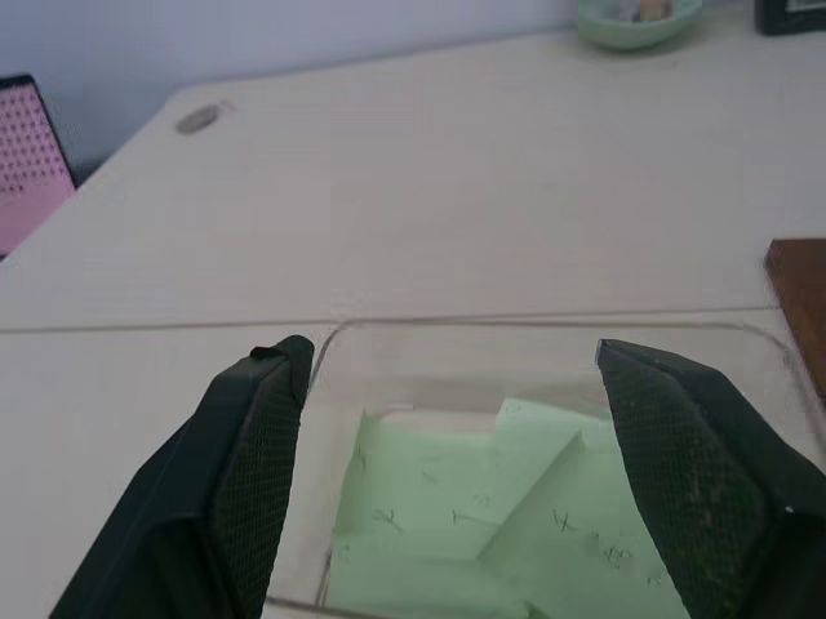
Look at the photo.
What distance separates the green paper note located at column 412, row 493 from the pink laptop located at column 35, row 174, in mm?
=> ~791mm
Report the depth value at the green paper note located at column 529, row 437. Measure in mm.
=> ~197mm
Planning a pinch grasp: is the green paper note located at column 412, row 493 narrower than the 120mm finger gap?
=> yes
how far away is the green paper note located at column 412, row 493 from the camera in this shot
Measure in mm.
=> ~193mm
